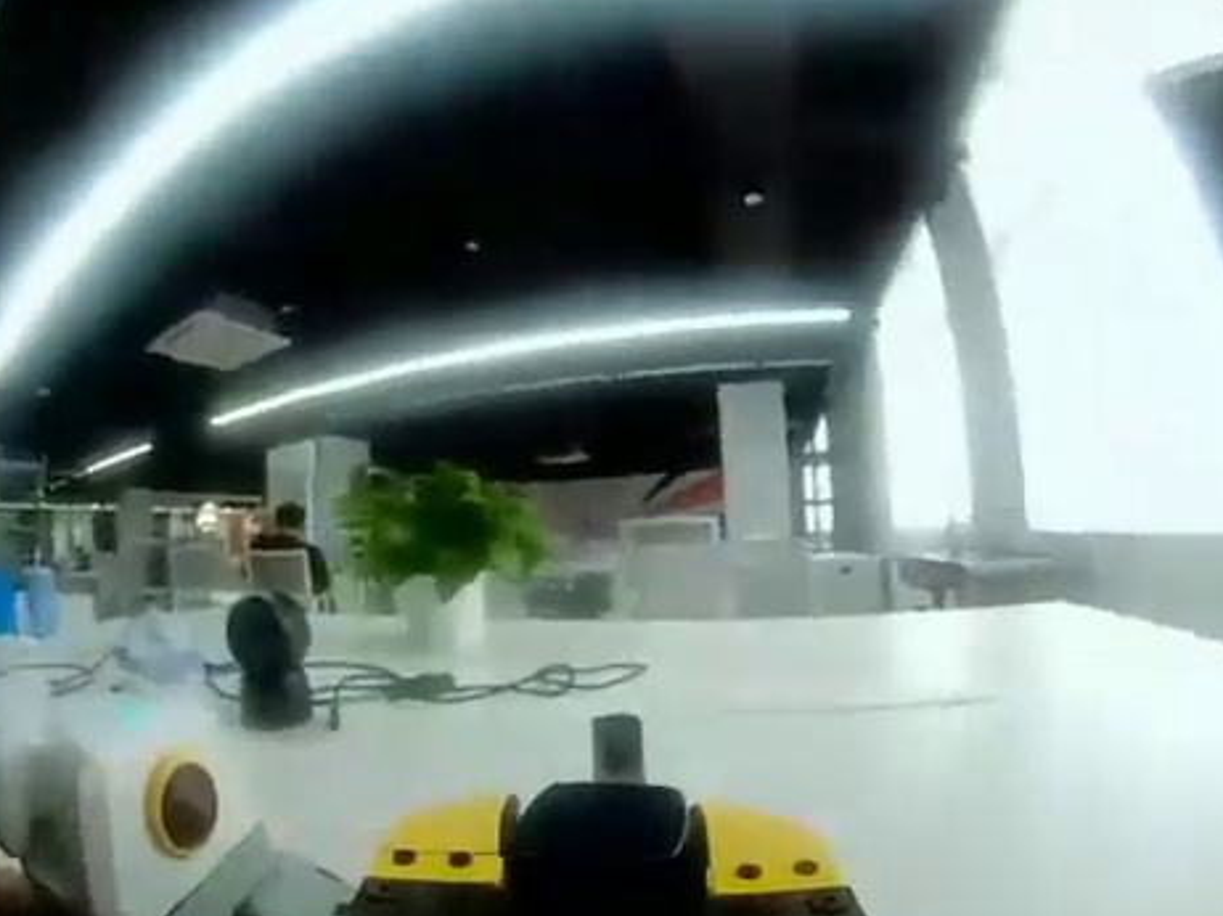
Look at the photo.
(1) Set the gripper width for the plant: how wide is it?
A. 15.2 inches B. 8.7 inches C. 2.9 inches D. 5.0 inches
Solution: B.
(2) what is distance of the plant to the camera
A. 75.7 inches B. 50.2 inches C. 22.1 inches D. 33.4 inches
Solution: D.
